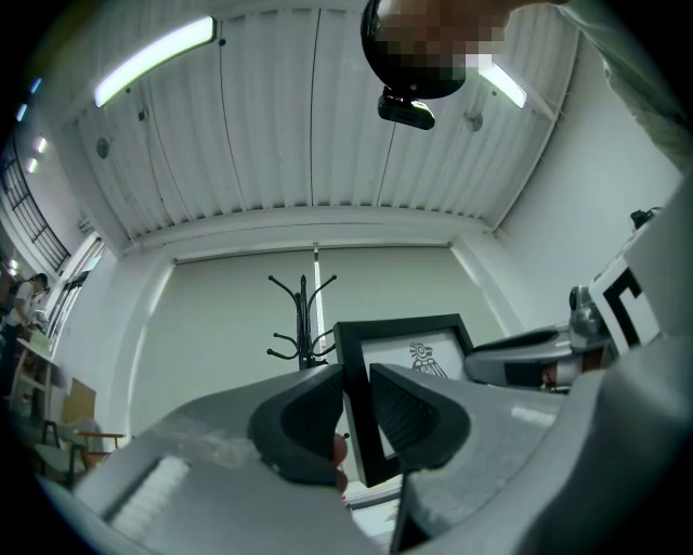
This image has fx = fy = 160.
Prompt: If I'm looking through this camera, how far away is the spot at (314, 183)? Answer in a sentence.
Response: It's about 4.7 ft away.

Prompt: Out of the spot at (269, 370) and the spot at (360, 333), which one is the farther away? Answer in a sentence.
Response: The more distant is the spot at (269, 370).

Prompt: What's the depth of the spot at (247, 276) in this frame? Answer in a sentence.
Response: That's 4.4 ft.

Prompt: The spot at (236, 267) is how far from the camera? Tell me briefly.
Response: Close to 4.6 ft.

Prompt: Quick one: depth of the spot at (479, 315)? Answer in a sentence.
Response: That's 4.3 ft.

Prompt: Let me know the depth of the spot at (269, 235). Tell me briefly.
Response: Estimated at 4.9 ft.

